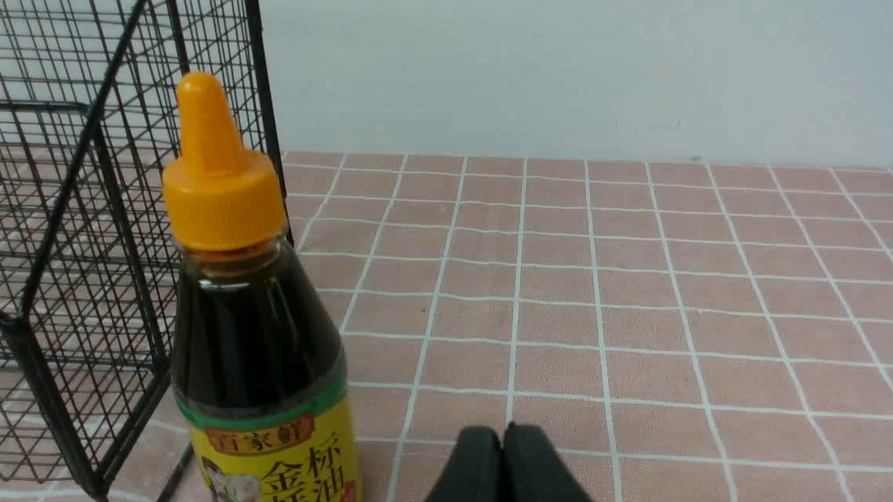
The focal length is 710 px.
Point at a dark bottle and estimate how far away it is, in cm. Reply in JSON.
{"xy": [257, 352], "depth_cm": 22.0}
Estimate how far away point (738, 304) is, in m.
0.422
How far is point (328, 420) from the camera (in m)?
0.250
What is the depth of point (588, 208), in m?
0.517
